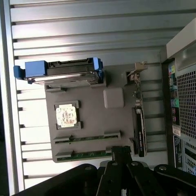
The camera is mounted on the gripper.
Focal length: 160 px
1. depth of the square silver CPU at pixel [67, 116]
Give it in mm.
about 356 millimetres
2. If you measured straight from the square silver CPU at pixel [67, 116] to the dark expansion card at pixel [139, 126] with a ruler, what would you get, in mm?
about 158 millimetres
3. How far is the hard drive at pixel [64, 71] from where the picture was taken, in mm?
about 223 millimetres
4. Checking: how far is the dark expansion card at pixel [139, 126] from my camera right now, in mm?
about 287 millimetres
